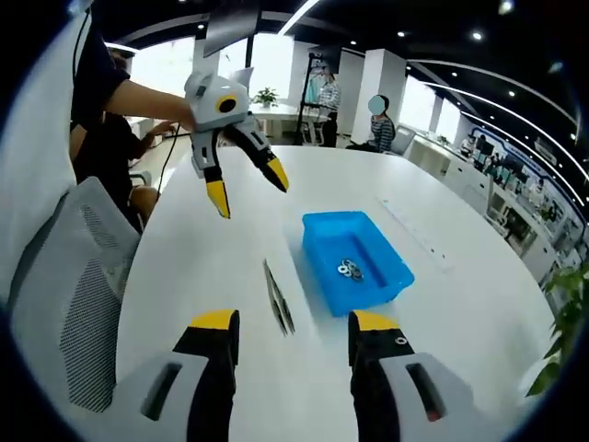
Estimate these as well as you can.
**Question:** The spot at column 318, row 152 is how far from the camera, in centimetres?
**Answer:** ~78.9 cm

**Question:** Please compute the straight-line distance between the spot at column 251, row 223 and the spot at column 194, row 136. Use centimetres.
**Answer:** ~19.6 cm

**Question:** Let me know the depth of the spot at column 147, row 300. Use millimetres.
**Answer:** ~200 mm

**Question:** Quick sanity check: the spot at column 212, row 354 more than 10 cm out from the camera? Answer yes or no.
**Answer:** No

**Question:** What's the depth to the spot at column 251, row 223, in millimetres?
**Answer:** ~367 mm

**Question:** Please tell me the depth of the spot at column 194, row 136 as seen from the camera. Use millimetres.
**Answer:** ~218 mm

